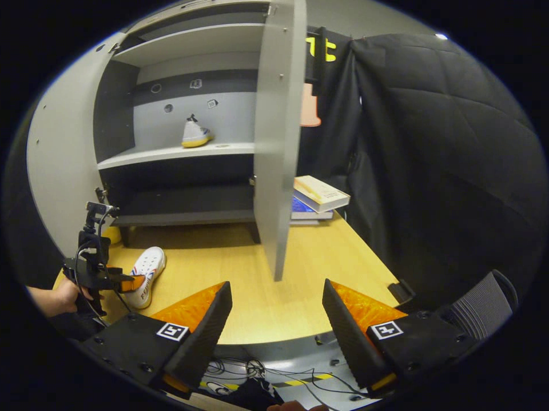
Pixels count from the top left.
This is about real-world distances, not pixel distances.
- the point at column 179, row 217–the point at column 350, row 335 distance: 500mm
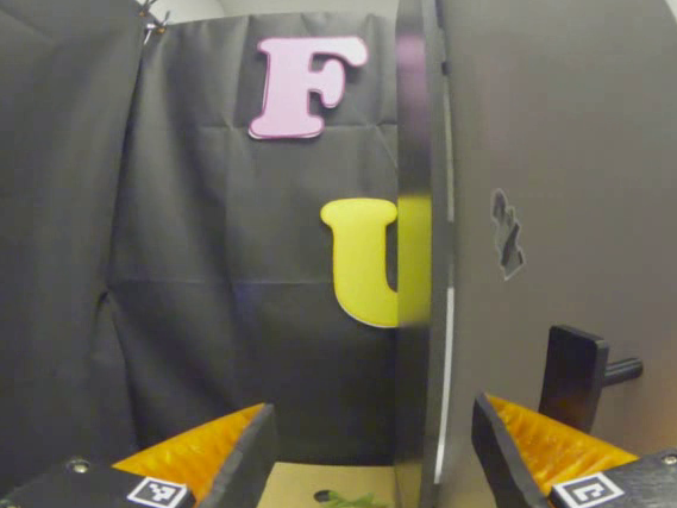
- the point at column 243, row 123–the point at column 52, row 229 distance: 598mm
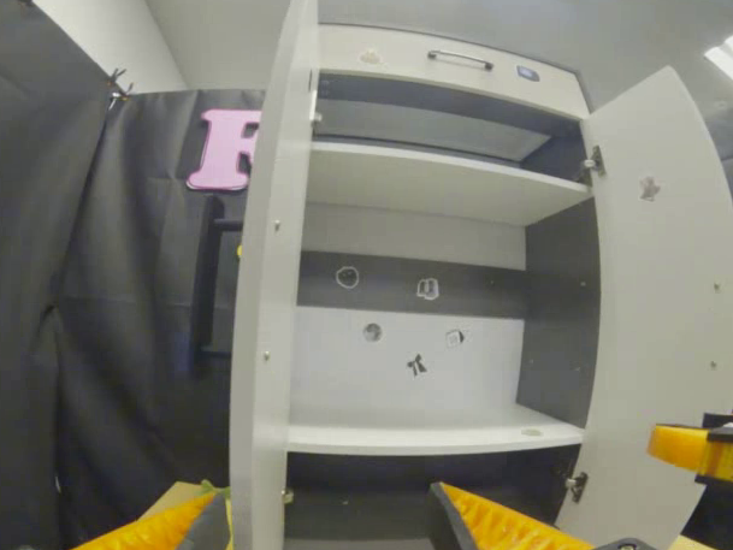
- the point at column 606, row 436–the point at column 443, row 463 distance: 382mm
